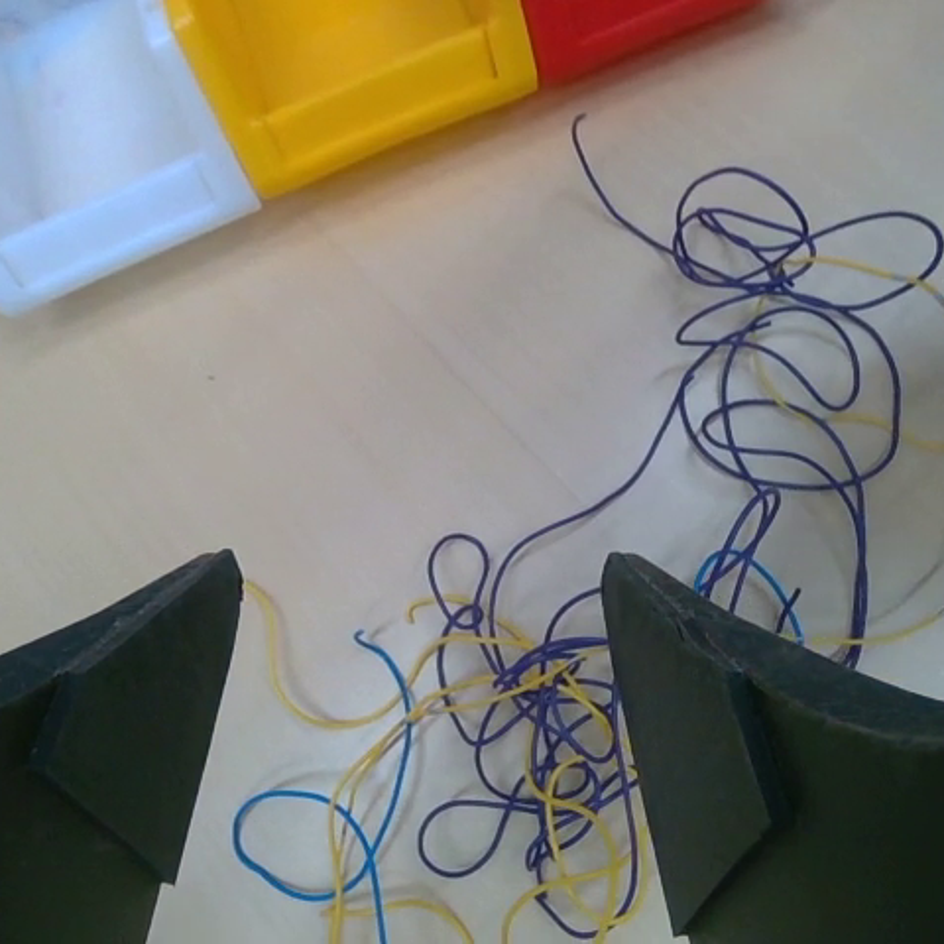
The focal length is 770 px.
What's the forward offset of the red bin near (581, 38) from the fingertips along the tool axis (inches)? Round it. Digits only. 9
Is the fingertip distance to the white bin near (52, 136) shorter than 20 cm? no
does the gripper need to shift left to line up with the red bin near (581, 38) no
